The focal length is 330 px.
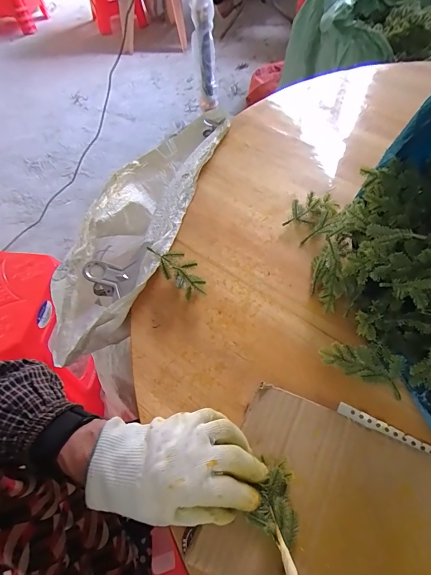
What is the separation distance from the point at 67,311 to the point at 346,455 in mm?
336

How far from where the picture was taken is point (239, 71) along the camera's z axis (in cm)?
235.5

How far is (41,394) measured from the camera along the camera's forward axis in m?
0.291

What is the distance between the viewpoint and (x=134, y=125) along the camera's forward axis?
2.039 metres

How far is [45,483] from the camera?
0.284 metres

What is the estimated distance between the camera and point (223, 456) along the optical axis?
249 mm

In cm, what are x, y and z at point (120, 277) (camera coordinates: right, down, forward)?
(-11.8, -1.0, 41.7)

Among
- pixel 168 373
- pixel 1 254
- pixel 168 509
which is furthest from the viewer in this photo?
pixel 1 254

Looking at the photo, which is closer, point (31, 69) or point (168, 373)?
point (168, 373)

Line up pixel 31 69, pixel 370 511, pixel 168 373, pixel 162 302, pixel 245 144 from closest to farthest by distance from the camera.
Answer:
1. pixel 370 511
2. pixel 168 373
3. pixel 162 302
4. pixel 245 144
5. pixel 31 69

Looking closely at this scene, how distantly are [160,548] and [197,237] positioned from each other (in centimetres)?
85.7

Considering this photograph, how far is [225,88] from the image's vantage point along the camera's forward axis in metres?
2.134

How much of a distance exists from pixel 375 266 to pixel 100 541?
43.3 centimetres

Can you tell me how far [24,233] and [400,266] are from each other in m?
1.582

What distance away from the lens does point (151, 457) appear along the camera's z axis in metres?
0.244

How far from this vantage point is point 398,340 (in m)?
0.350

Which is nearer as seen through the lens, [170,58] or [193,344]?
[193,344]

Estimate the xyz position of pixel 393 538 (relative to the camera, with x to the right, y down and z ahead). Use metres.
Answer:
(0.145, 0.206, 0.250)

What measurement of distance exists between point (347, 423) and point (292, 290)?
0.552 ft

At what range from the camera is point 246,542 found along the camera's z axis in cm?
25.3

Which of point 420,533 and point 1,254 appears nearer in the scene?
point 420,533

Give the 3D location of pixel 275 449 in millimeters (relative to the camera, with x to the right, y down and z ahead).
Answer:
(56, 152, 295)

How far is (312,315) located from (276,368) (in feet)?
0.272
